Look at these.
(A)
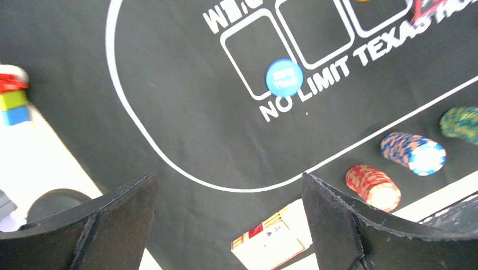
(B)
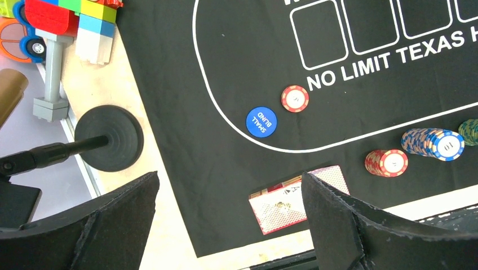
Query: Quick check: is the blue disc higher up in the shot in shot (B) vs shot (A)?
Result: no
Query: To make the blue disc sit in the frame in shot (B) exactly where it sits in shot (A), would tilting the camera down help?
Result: yes
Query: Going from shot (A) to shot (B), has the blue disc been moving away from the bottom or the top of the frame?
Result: the top
